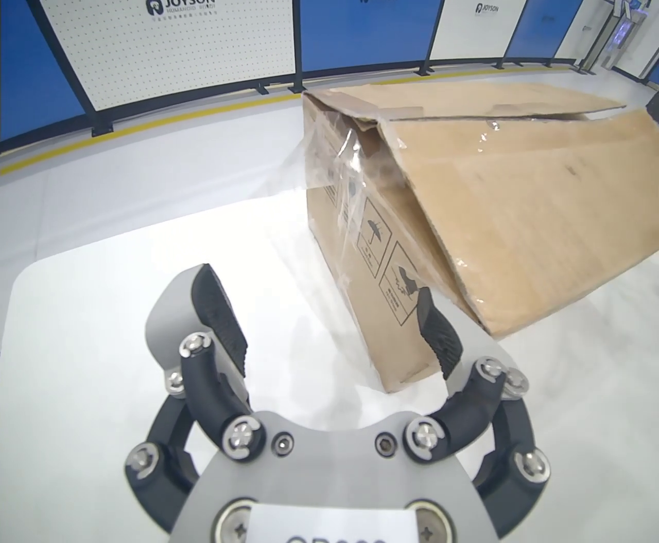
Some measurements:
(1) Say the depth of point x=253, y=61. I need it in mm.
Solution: ~1724 millimetres
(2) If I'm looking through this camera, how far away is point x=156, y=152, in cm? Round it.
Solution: ~142 centimetres
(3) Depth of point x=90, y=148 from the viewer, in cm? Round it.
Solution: ~140 centimetres
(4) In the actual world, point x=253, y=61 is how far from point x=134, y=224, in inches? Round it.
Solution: ~59 inches
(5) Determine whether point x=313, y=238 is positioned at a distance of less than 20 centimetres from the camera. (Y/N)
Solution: N
